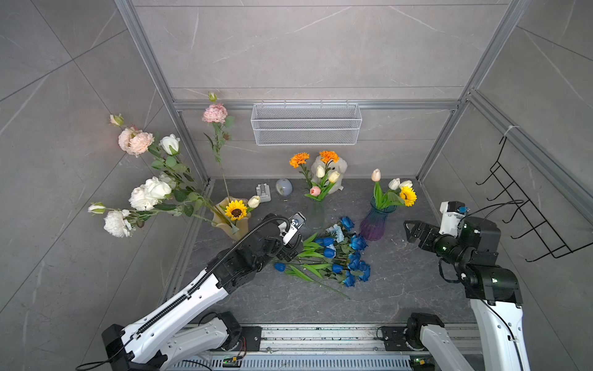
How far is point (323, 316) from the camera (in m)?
0.803
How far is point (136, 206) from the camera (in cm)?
57.4
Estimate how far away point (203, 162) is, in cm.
119.6
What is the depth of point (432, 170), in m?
1.193
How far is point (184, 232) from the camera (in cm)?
108.4
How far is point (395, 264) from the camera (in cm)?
92.5
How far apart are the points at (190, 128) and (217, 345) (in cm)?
88.3
